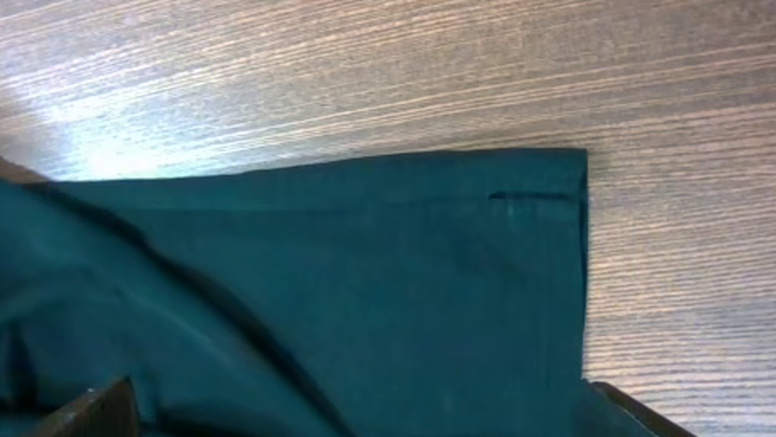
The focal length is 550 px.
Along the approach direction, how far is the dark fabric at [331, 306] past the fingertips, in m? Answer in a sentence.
Counting only the direction the gripper points, the dark fabric at [331, 306] is ahead of the jaw tips by 0.167 m.
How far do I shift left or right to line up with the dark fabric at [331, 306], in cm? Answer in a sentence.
To line the gripper up with the dark fabric at [331, 306], it needs to move 1.9 cm left.
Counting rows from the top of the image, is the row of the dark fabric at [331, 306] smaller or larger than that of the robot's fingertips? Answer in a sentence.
The row number is smaller for the dark fabric at [331, 306].
